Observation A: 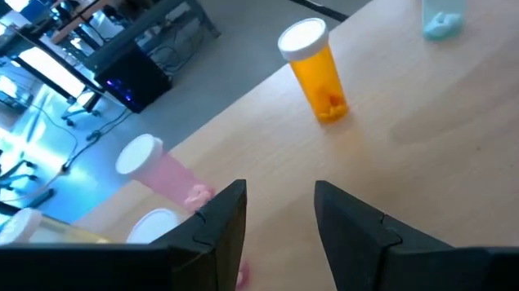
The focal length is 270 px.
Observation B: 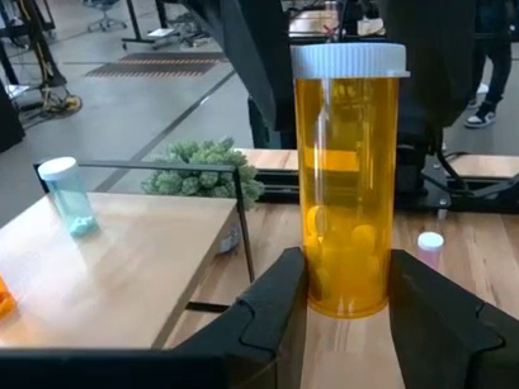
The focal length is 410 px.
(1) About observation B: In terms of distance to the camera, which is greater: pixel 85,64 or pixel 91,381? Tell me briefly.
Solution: Pixel 85,64 lies farther out.
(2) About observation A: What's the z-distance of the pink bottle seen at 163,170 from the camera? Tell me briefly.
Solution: About 5.9 inches.
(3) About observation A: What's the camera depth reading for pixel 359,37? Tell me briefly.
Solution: I'd estimate 8.3 inches.
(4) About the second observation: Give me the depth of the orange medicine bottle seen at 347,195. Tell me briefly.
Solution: 3.5 inches or so.
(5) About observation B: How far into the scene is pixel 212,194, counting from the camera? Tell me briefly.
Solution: Approximately 19.4 inches.
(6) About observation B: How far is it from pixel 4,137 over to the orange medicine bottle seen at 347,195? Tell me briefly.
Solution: 145.3 inches
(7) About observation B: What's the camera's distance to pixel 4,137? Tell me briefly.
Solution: The camera is 128.1 inches from pixel 4,137.
